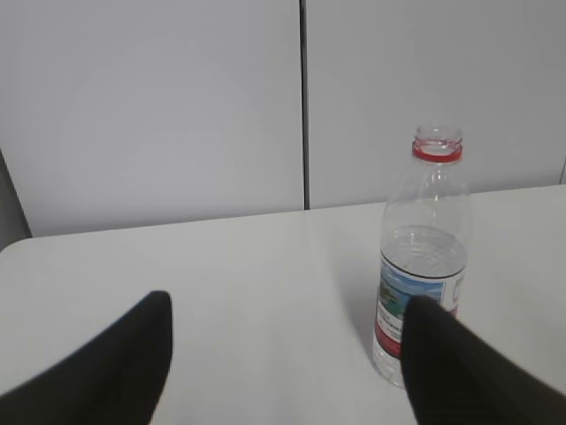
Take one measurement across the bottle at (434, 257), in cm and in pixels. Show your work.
Real span: about 5.8 cm
Edges: (381, 253), (466, 260)
Apparent span = sqrt((466 - 381)^2 + (260 - 253)^2) = 85 px
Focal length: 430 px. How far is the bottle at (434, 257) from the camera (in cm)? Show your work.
Depth = focal length * real span / apparent span = 430 * 5.8 / 85 = 29.3 cm
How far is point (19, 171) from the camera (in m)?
0.559
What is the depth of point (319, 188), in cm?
61.5
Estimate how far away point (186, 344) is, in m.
0.404
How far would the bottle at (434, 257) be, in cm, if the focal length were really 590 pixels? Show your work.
Depth = focal length * real span / apparent span = 590 * 5.8 / 85 = 40.3 cm
